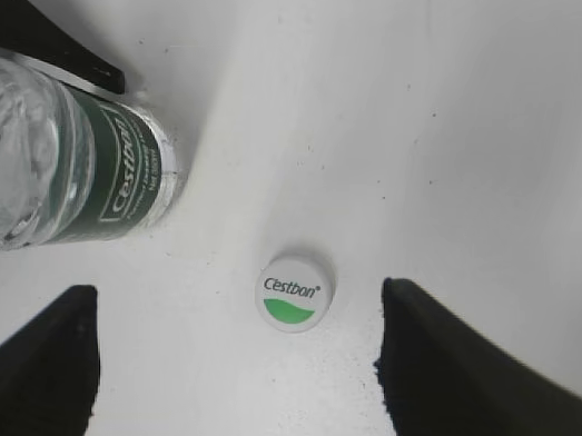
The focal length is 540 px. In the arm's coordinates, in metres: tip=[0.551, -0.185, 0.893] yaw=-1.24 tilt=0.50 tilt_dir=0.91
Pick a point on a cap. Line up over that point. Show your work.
Cap: at (297, 290)
Going straight down, the gripper lands at: (311, 268)
Offset right in the picture ≈ -0.005 m
Offset up in the picture ≈ -0.009 m
Picture right, in the arm's axes = (cos(yaw), sin(yaw)) = (cos(-1.24), sin(-1.24)) = (0.325, -0.946)
Picture up, in the arm's axes = (-sin(yaw), cos(yaw)) = (0.946, 0.325)
Move = offset right · picture right + offset up · picture up = -0.005 · (0.325, -0.946) + (-0.009) · (0.946, 0.325) = (-0.010, 0.002) m
Goal = tip + move = (0.551, -0.185) + (-0.010, 0.002) = (0.541, -0.183) m
Distance to move = √((-0.010)² + 0.002²) = 0.010 m
Lined up before moving (within 0.02 m)? 0.010 < 0.02, so yes
